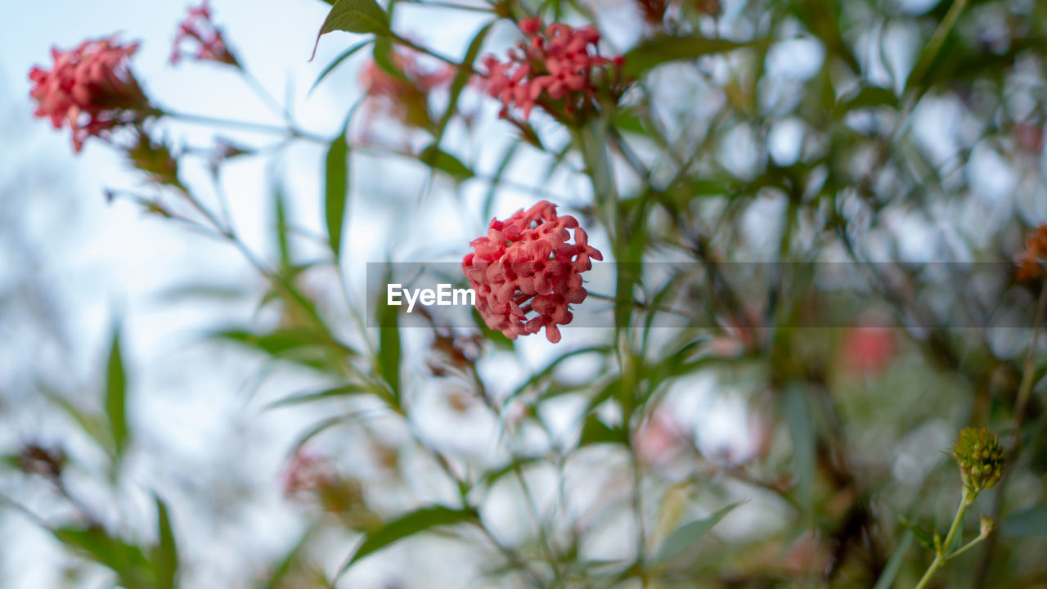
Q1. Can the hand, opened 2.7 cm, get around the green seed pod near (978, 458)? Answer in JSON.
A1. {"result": true}

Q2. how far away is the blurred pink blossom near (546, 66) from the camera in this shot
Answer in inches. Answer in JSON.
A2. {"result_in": 11.3}

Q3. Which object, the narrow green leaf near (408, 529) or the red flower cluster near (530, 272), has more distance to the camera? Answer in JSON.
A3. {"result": "narrow green leaf"}

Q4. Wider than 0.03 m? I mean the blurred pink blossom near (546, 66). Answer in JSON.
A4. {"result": true}

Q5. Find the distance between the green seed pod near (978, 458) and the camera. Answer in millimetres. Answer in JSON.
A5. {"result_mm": 251}

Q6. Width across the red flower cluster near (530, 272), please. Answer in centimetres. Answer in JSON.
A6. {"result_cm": 3.9}

